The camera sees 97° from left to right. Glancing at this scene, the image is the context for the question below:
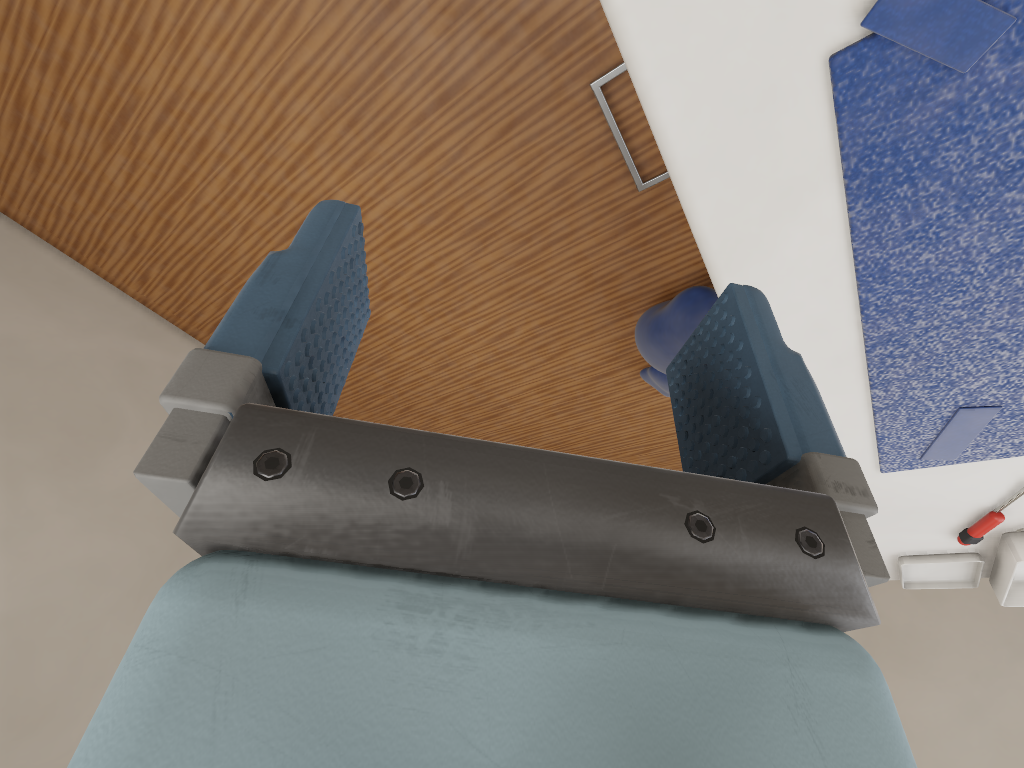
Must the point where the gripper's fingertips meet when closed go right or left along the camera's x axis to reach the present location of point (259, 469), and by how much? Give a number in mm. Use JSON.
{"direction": "left", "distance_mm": 40}

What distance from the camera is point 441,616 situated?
0.175ft

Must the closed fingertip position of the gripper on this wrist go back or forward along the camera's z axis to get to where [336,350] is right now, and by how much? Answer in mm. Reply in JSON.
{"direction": "back", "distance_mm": 21}

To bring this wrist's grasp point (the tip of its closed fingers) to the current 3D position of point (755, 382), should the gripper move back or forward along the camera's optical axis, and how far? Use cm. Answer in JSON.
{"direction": "back", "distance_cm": 2.7}

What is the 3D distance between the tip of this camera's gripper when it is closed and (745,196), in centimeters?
34.1

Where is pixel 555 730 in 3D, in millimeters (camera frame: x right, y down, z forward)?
(5, 37, 49)

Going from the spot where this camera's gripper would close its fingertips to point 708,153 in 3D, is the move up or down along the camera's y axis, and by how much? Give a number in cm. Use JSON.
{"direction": "up", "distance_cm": 15.7}

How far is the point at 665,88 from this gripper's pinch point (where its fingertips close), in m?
0.293

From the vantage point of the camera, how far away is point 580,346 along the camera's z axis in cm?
161.3

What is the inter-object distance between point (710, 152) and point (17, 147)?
1884mm

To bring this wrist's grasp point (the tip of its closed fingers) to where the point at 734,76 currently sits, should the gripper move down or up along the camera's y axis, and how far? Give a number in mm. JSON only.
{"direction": "up", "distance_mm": 190}

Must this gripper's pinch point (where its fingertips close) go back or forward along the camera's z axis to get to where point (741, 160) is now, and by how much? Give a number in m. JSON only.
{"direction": "forward", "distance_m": 0.230}

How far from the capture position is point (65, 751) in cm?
131.6

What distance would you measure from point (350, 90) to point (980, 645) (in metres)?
2.410

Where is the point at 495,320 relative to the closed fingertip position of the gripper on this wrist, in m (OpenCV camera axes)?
(-0.064, -0.195, 1.441)

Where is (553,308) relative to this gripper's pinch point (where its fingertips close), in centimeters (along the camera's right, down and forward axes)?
(12.9, -22.3, 136.2)

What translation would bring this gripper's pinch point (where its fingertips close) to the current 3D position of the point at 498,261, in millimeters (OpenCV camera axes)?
(-48, -345, 1245)

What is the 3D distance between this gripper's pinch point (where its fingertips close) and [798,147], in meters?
0.340

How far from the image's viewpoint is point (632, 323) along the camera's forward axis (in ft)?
4.905

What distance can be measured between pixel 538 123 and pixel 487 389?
1.056 metres
